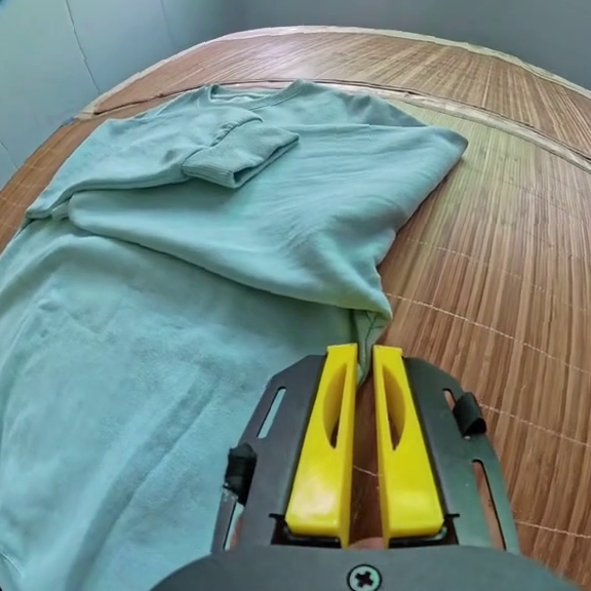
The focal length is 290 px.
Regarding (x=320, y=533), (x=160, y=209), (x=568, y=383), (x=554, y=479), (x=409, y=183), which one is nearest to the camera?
(x=320, y=533)

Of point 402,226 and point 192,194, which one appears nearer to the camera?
point 402,226

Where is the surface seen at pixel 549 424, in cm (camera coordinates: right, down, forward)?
(15.4, 7.3, 11.4)

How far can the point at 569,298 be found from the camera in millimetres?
157

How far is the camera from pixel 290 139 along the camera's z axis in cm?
29.0

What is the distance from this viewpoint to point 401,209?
0.654 ft

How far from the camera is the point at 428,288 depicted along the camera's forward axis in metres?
0.18

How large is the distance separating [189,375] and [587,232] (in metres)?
0.37

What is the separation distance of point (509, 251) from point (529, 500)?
0.18 metres

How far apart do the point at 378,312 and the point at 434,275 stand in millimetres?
57

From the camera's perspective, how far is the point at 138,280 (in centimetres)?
23.0

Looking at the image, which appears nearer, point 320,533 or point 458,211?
point 320,533

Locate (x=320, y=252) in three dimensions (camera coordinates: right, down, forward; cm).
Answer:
(1.5, -2.7, 18.1)

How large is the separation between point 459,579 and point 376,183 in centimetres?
24.1

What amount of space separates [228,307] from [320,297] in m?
0.07

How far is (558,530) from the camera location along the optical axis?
0.08 m

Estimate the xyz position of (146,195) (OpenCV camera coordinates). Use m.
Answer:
(-0.162, -0.111, 0.292)

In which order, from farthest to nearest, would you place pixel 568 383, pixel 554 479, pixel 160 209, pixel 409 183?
1. pixel 160 209
2. pixel 409 183
3. pixel 568 383
4. pixel 554 479

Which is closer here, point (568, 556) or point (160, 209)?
point (568, 556)

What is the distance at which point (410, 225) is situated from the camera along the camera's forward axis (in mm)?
217

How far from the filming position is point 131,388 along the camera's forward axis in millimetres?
181

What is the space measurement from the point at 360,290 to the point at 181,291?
0.436 ft

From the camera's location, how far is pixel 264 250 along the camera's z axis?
8.00 inches
